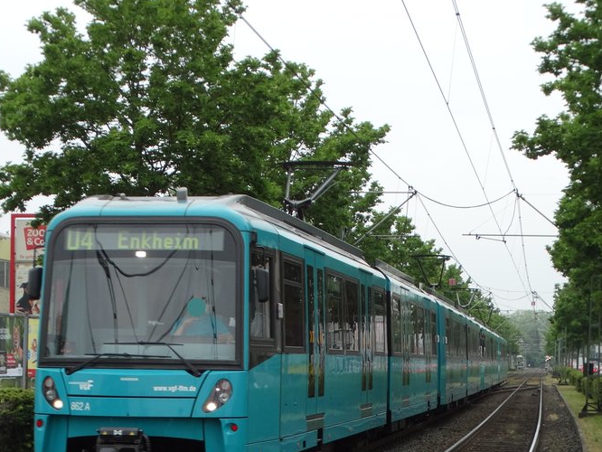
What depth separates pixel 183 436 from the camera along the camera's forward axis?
11.8 m

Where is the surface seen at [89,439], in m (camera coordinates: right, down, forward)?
(-2.23, 2.25, 12.13)

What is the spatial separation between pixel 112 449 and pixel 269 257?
8.80ft

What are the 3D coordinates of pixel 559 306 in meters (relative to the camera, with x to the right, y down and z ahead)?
(16.39, 5.12, 73.41)

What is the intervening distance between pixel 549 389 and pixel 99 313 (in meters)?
62.8

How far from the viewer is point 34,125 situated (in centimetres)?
2103

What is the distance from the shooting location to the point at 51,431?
1208 cm

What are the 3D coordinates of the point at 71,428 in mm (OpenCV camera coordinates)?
(-2393, 2117, 12033)

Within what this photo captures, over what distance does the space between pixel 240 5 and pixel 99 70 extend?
239 inches

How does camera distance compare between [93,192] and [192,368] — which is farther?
[93,192]

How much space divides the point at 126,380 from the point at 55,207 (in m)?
10.7

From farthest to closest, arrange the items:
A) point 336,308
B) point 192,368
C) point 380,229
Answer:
1. point 380,229
2. point 336,308
3. point 192,368

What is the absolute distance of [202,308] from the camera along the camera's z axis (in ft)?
39.3

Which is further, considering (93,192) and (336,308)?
(93,192)

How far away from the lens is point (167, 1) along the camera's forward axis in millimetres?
22373

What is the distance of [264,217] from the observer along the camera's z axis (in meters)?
13.6

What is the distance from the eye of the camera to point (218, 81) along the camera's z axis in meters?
22.2

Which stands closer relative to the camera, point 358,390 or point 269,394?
point 269,394

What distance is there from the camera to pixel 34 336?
2109 cm

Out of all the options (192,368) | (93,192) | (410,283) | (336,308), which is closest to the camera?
(192,368)

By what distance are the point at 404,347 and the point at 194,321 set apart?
38.7 feet

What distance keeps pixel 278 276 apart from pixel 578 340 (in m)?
67.1

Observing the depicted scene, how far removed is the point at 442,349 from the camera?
30.6 metres
